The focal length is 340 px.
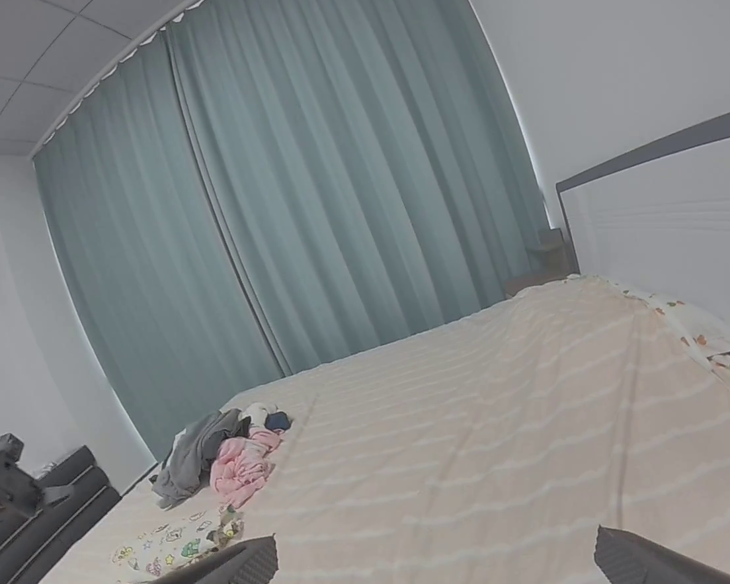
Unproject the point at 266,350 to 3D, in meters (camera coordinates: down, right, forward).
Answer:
(0.347, -0.618, 2.104)

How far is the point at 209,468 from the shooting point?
83.5 cm

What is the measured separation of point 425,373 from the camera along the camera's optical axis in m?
1.062

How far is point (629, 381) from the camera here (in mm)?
454

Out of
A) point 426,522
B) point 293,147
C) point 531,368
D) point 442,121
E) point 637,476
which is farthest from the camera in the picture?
point 293,147

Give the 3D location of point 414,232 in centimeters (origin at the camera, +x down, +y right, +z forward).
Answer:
(-32.1, 25.6, 184.3)

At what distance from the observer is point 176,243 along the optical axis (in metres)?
2.136

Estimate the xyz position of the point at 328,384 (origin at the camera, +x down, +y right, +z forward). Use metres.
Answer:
(0.374, -0.158, 1.385)

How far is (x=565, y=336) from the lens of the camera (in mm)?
660

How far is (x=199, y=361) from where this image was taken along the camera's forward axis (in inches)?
87.66

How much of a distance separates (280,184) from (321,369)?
1053 millimetres

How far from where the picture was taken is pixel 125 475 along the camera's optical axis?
2.180m

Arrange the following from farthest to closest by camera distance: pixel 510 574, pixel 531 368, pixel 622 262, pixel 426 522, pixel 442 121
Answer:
pixel 442 121, pixel 622 262, pixel 531 368, pixel 426 522, pixel 510 574

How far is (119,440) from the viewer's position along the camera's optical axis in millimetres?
2296

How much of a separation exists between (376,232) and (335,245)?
23.6 cm

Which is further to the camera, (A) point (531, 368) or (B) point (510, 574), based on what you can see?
(A) point (531, 368)

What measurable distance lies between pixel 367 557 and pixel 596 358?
542 millimetres

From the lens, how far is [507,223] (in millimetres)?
1796

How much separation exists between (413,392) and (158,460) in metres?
2.640

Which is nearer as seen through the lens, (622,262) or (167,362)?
(622,262)

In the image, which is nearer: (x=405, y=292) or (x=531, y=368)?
(x=531, y=368)

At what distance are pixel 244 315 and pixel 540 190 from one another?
1.837 metres

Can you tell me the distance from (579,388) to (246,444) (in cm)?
87.0
